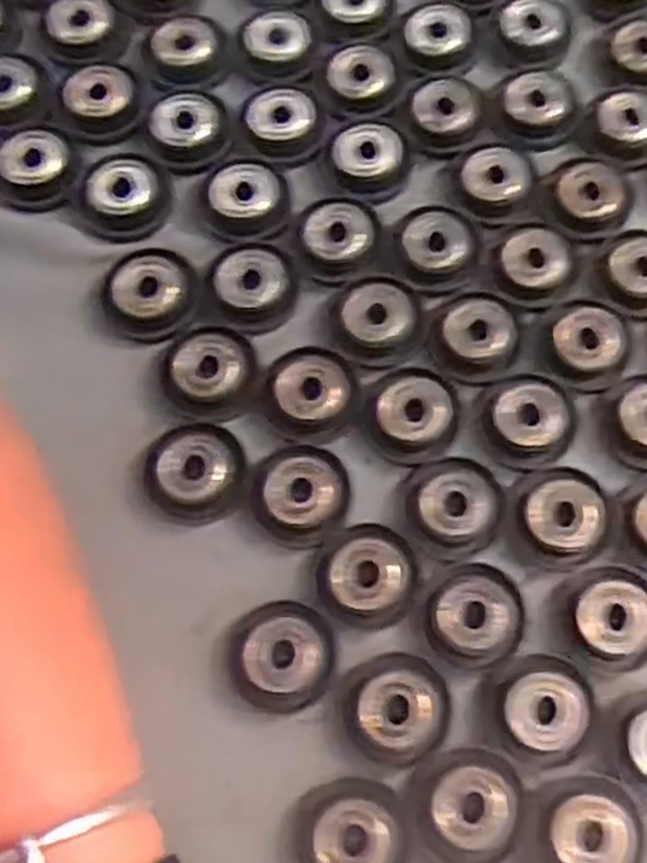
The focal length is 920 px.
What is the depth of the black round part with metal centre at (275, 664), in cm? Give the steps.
Edges: (282, 601), (282, 713)
Real span ≈ 3.3 cm
Span in pixels = 713 - 601 = 112 px
Distance = focal length · real span / span in pixels = 920 · 3.3 / 112 = 27.1 cm
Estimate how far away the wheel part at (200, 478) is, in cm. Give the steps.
Edges: (142, 472), (244, 472)
Real span ≈ 3.2 cm
Span in pixels = 244 - 142 = 102 px
Distance = focal length · real span / span in pixels = 920 · 3.2 / 102 = 28.9 cm
